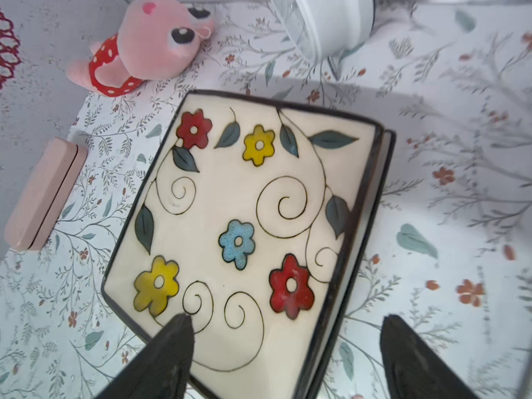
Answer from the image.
Q1. What's the camera's distance to the pink plush toy at pixel (164,29)?
A1. approx. 0.313 m

Q2. Lateral shift needed to align the end effector with the pink plush toy at pixel (164,29)?
A2. 0.144 m left

